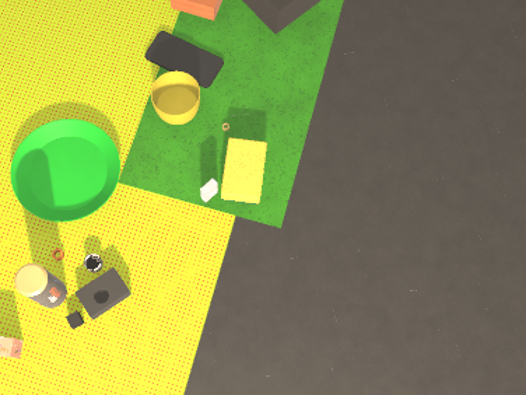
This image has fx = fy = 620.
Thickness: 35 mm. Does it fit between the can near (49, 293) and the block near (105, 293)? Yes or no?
no
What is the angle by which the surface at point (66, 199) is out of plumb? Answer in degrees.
90
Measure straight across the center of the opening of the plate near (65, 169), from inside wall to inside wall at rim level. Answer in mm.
200
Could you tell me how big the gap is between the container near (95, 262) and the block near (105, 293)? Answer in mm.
15
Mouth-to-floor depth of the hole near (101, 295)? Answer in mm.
14
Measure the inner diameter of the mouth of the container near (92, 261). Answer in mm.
28
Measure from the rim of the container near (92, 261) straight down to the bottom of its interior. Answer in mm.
17
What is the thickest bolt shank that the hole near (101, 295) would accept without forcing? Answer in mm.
27
